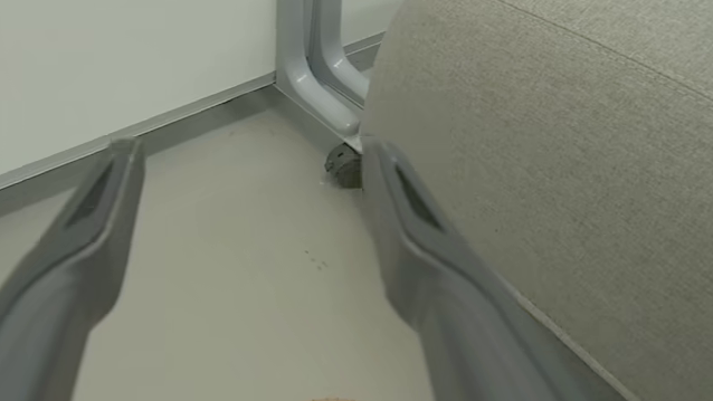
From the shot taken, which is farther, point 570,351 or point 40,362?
point 570,351

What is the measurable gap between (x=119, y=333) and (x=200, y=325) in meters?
0.083

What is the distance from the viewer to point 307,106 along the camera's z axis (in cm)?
73.1

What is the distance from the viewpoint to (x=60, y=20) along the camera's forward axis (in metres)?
0.501

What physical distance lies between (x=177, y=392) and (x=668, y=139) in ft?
1.438

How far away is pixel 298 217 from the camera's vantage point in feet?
2.236

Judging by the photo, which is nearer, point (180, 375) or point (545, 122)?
point (545, 122)

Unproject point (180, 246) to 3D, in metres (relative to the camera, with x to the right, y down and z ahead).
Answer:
(-0.202, 0.055, 0.623)

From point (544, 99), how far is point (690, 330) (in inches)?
6.65

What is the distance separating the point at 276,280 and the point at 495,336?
55.4cm

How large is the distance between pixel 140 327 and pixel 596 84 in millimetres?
456

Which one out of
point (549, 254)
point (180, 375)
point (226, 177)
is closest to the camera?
point (549, 254)

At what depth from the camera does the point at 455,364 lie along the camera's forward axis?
7.7 cm

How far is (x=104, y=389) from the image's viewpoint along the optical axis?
50.0 cm

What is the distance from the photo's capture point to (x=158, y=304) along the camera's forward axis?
0.568 m

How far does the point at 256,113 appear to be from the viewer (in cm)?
80.8

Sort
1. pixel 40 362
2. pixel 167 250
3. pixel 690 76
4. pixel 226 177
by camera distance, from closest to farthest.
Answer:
pixel 40 362, pixel 690 76, pixel 167 250, pixel 226 177

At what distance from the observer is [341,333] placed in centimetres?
58.5

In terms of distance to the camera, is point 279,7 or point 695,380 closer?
point 695,380

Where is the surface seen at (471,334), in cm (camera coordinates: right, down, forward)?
(1.4, 1.7, 7.7)

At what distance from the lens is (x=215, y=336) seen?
558 millimetres

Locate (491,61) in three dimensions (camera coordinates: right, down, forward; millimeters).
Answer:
(102, -107, 440)

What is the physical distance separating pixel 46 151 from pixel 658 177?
0.579 meters
